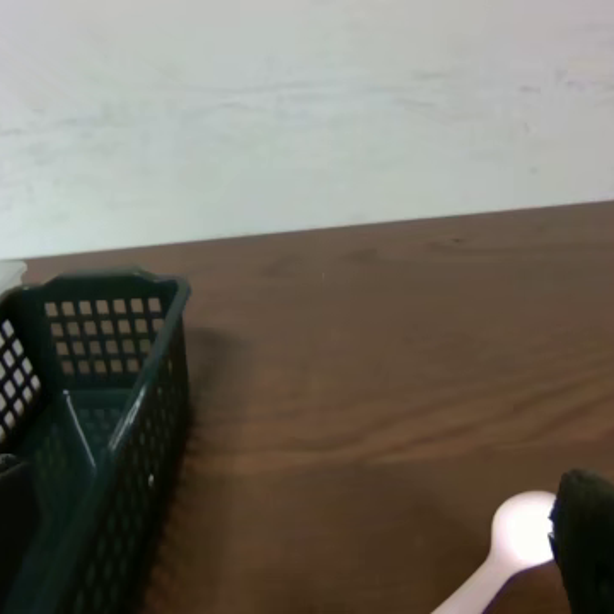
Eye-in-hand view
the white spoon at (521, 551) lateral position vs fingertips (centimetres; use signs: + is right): +11
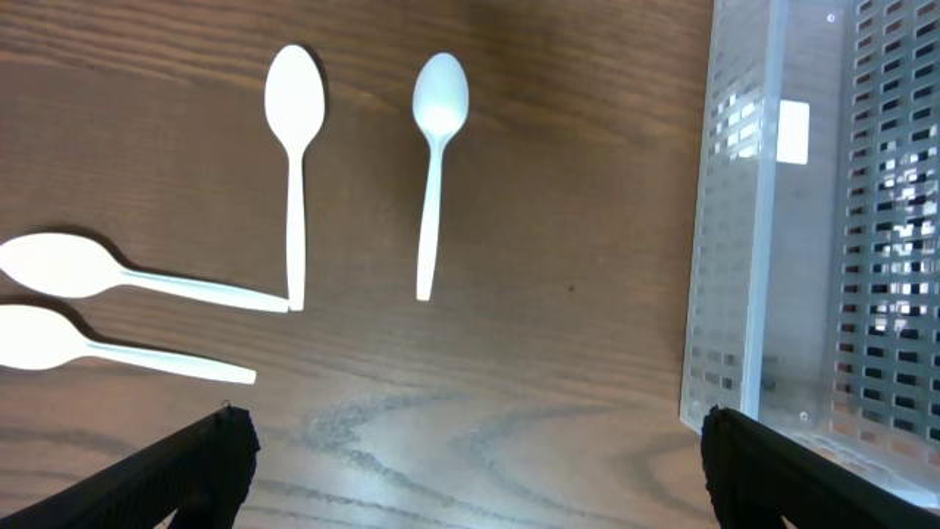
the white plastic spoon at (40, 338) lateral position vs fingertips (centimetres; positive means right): -27
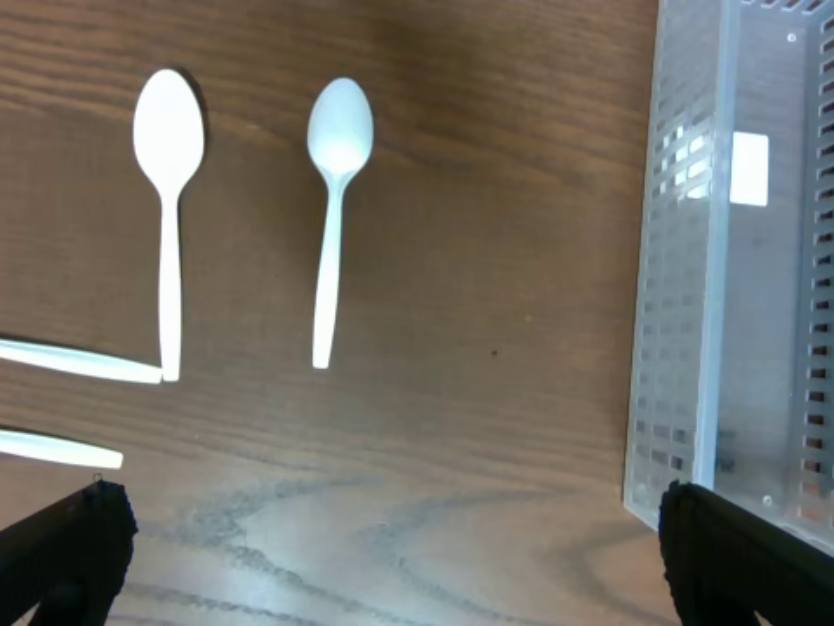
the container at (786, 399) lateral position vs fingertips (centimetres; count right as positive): +24
